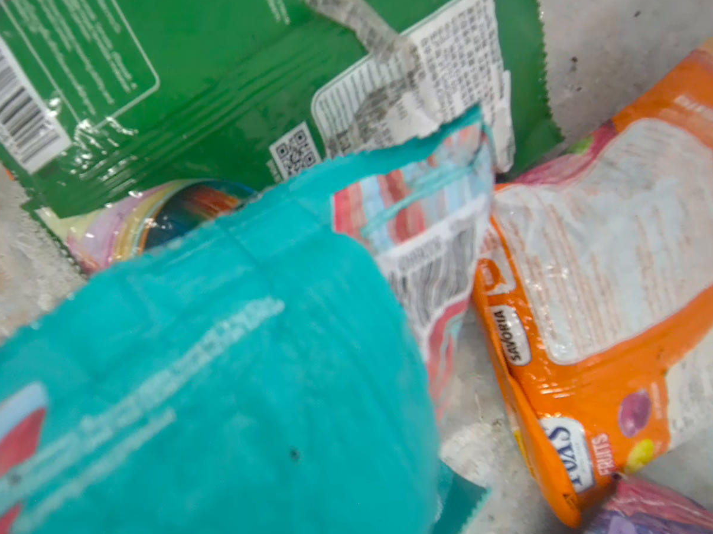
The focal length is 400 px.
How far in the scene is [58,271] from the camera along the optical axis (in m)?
0.113

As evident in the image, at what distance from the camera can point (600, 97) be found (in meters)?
0.183

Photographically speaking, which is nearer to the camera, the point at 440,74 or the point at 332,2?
the point at 332,2

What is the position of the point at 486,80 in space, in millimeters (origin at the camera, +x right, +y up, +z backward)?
(37, 53, -132)

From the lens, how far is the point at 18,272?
0.109 metres

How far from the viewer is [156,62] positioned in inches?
3.23

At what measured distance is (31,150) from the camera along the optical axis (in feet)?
0.260

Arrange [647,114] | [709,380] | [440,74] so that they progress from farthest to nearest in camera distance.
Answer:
[709,380], [647,114], [440,74]

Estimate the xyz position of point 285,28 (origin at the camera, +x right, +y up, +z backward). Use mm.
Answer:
(-18, 53, -94)

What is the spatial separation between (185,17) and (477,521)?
0.198m

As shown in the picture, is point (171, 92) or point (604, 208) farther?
point (604, 208)

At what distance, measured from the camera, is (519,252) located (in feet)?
0.428

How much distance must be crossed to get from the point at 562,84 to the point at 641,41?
3.8 centimetres

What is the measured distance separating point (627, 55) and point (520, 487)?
0.168 m

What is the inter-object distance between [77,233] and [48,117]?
0.028 m

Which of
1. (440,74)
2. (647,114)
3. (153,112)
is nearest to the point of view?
(153,112)

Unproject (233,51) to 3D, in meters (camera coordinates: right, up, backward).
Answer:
(-0.029, 0.047, -0.089)

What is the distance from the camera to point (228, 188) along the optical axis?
0.096 meters

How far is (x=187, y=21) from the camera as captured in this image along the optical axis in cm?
8.3

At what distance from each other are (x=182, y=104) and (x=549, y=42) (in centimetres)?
14.7

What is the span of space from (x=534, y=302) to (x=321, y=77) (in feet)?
0.291

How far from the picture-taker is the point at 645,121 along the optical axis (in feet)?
0.476
